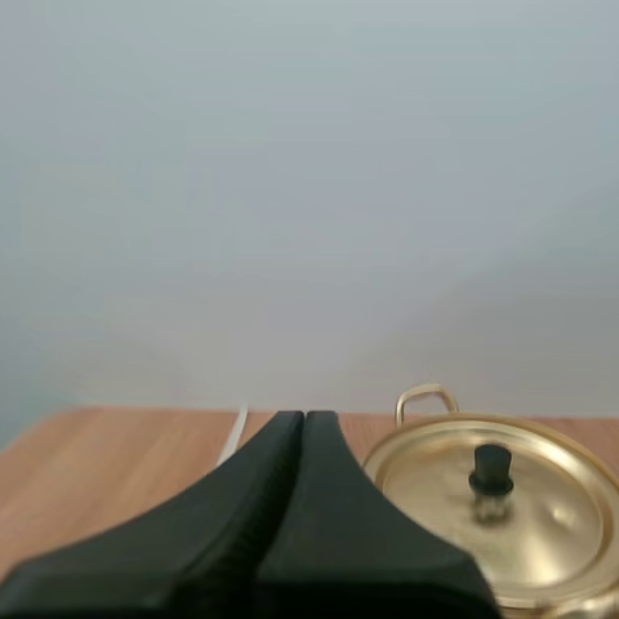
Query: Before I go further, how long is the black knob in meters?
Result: 0.031 m
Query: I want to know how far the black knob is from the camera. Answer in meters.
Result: 0.304 m
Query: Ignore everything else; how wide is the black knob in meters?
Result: 0.020 m
